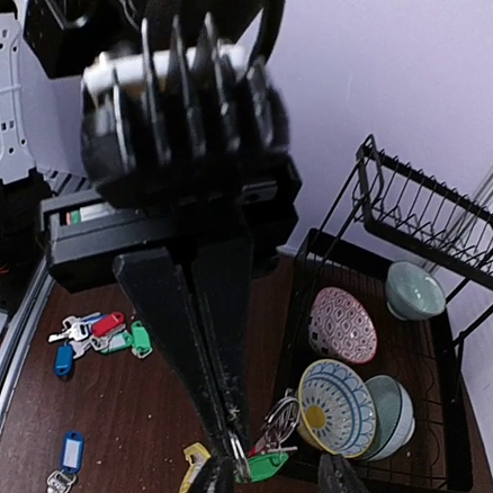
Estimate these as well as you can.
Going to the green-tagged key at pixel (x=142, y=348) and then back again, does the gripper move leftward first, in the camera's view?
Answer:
yes
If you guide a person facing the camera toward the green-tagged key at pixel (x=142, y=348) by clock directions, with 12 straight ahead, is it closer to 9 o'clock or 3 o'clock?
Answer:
3 o'clock
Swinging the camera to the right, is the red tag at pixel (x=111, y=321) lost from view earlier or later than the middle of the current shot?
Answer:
earlier
